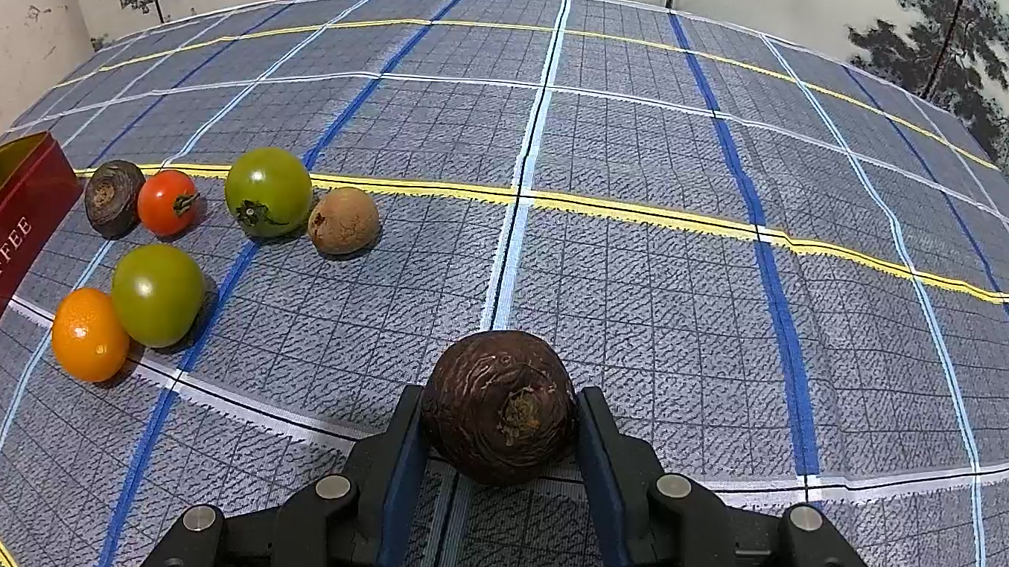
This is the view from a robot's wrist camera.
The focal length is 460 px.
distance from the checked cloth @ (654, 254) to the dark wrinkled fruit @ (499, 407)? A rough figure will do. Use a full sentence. Measured point to point, the checked cloth @ (654, 254) and the dark wrinkled fruit @ (499, 407) are 9cm apart.
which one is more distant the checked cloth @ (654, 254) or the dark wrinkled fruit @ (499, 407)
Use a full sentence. In this photo, of the checked cloth @ (654, 254) and the dark wrinkled fruit @ (499, 407), the more distant one is the checked cloth.
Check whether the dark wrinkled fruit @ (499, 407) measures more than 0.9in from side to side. yes
